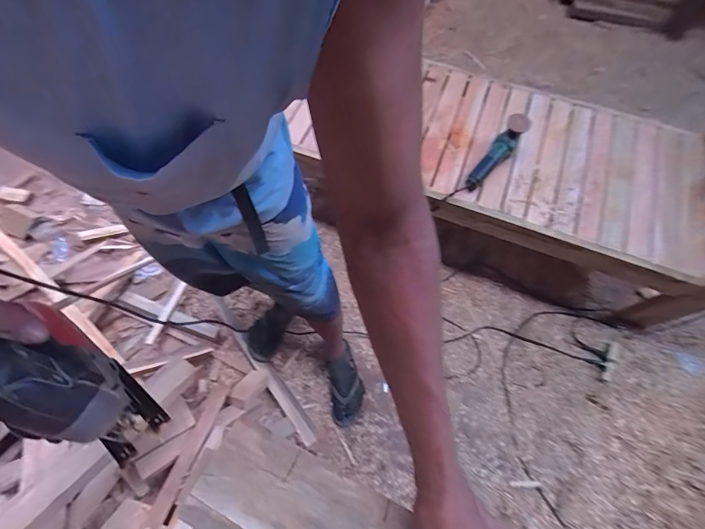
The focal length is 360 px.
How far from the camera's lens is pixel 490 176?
1.108 m

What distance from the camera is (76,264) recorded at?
1.319m

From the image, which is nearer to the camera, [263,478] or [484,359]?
[263,478]

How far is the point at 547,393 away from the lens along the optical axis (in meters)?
1.258

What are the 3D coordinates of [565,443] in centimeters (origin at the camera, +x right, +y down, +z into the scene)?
(70.0, 58.8, 117.4)

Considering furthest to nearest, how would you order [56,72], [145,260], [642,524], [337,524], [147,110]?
1. [145,260]
2. [642,524]
3. [337,524]
4. [147,110]
5. [56,72]

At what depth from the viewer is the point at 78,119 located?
221mm

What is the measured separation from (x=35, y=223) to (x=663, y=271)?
2.273 metres

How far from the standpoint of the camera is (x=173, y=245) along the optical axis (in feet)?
2.327

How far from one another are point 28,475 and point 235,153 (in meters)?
0.970

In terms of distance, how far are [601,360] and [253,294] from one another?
1.320m

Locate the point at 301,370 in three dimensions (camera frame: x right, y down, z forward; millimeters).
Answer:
(-174, 361, 1222)

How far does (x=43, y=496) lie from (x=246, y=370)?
0.540 meters

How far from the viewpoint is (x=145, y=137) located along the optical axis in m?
0.243

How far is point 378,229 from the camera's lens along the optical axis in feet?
0.931

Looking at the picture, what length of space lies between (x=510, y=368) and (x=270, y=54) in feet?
4.410

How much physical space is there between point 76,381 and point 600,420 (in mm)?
1489

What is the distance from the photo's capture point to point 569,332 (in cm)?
136.6

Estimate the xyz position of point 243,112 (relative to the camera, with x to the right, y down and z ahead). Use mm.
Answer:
(-72, -100, 235)

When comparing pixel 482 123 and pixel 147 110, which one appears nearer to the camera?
pixel 147 110

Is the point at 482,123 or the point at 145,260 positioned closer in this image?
the point at 482,123

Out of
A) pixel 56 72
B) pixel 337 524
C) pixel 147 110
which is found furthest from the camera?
pixel 337 524

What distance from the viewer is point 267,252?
68.2 cm
